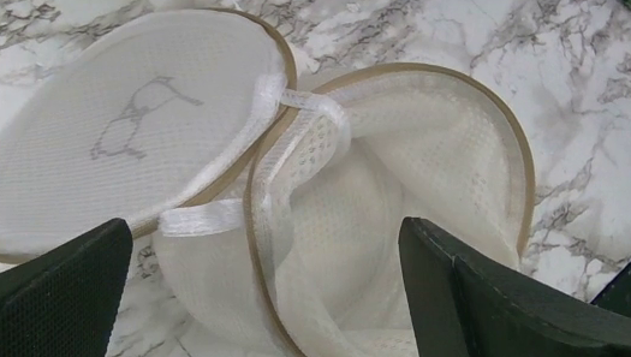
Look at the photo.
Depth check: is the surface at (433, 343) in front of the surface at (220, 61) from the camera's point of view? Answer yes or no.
Yes

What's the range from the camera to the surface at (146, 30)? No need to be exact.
280 mm

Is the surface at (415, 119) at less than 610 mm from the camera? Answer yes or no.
Yes

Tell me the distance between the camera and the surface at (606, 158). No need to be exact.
430 mm

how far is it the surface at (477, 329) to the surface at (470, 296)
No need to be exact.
6 mm

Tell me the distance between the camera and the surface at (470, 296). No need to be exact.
100 mm

